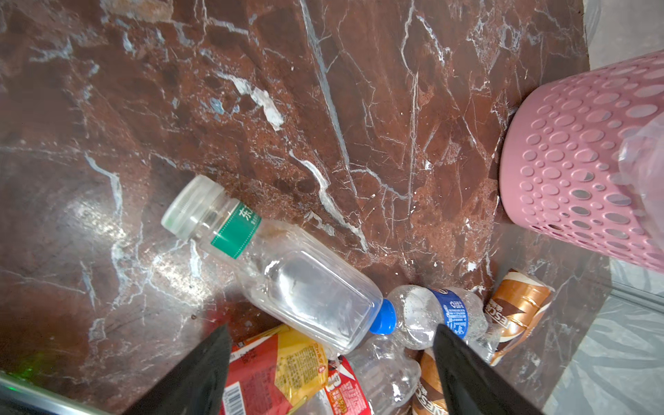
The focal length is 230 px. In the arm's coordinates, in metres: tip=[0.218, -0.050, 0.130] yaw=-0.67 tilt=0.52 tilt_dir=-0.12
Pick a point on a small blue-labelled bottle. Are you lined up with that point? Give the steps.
Small blue-labelled bottle: at (436, 312)
Spot straight below the gripper: (284, 271)
Offset right in the image ≈ 0.155 m
Offset up in the image ≈ -0.076 m
Image right, in the arm's axes = (cos(yaw), sin(yaw)) = (cos(-0.67), sin(-0.67)) = (0.784, -0.621)
Image up, in the arm's axes = (-sin(yaw), cos(yaw)) = (0.621, 0.784)
Move = offset right × image right + offset up × image up = 0.155 × (0.784, -0.621) + (-0.076) × (0.621, 0.784) = (0.074, -0.156) m
Target = tip + move = (0.218, -0.050) + (0.074, -0.156) = (0.292, -0.206) m
Length of the move = √(0.074² + (-0.156)²) = 0.173 m
Lined up (within 0.02 m)? 0.173 ≥ 0.02, so no
